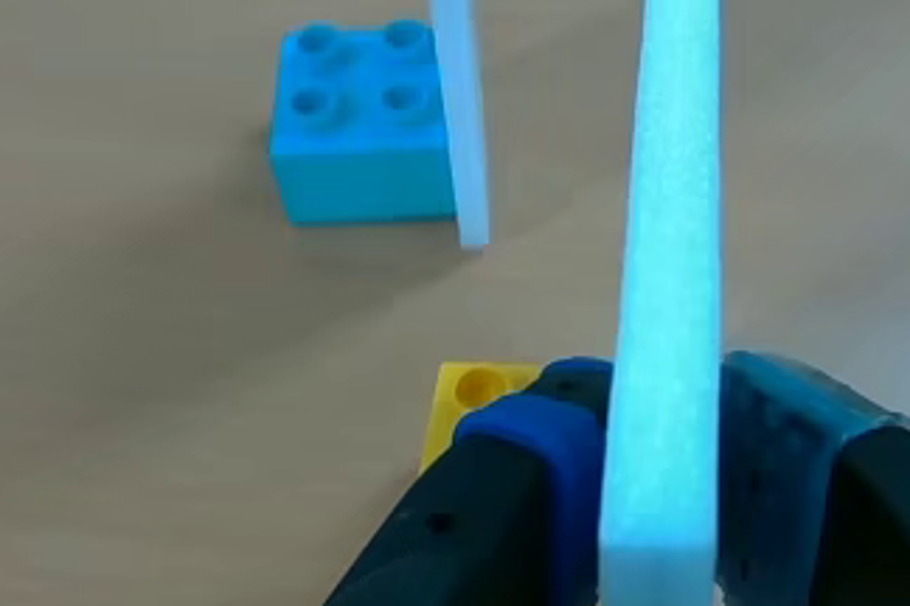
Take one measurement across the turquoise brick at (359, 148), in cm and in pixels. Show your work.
Real size ≈ 3.5 cm
Endpoints: (352, 32), (364, 219)
Size in the image = √((364 − 352)² + (219 − 32)²) = 187 px
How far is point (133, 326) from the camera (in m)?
0.189
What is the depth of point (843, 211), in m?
0.208
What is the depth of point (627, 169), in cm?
21.2
